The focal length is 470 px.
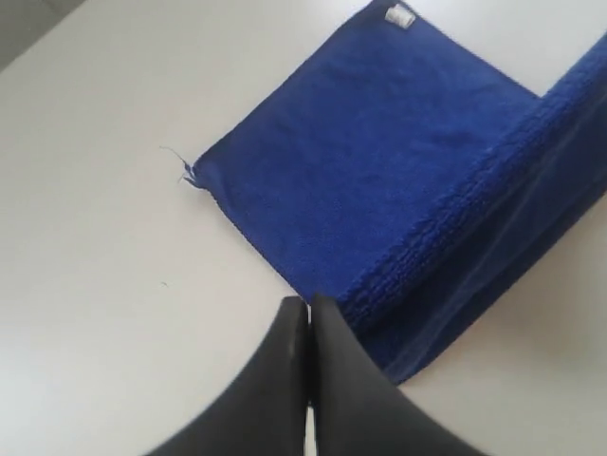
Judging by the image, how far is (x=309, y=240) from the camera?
0.422m

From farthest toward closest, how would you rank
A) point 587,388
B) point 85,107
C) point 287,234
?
point 85,107 → point 287,234 → point 587,388

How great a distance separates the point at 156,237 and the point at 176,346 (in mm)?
111

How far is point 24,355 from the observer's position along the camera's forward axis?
43.5 centimetres

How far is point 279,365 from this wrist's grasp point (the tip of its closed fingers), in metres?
0.037

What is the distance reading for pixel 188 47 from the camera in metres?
0.562

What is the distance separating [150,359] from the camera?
41.3 cm

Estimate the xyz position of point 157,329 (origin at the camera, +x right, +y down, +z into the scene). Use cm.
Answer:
(-13.0, 11.0, 42.4)

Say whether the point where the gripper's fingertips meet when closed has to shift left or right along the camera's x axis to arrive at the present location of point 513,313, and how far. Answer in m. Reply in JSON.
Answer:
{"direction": "right", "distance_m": 0.166}

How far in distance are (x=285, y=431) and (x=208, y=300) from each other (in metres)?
0.376

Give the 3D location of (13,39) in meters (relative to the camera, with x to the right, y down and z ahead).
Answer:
(-0.365, -0.212, 0.598)

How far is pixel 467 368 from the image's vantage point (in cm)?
36.2

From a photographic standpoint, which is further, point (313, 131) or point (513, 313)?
point (313, 131)

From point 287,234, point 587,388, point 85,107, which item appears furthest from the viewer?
point 85,107

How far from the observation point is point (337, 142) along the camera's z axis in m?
0.458

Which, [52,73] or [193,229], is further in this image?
[52,73]

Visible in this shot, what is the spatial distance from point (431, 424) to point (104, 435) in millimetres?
406

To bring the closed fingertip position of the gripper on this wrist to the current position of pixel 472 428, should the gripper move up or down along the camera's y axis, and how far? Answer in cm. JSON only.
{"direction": "down", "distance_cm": 13.0}

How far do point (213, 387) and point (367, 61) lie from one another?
13.76 inches

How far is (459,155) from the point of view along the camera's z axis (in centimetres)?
42.9

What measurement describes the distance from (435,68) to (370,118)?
0.085 meters

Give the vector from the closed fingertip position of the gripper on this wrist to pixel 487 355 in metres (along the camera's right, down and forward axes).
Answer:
(0.141, 0.083, 0.244)

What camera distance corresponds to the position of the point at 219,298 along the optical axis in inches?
16.74

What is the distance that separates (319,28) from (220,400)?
0.519m

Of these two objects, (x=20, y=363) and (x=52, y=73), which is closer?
(x=20, y=363)

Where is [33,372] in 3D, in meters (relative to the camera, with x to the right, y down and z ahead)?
(-0.242, 0.150, 0.426)

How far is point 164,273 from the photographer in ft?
1.461
